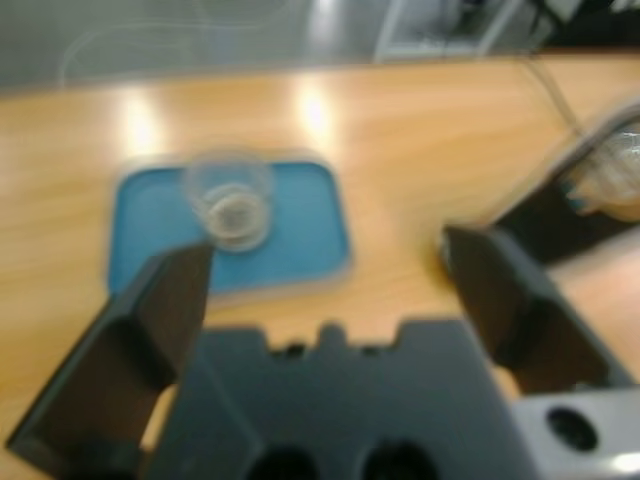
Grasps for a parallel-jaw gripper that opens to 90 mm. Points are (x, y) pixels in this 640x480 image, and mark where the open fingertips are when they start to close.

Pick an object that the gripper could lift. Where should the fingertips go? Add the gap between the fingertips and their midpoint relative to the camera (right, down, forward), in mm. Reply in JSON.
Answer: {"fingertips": [[198, 228], [273, 219]], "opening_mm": 75, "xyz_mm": [-92, -37, 306]}

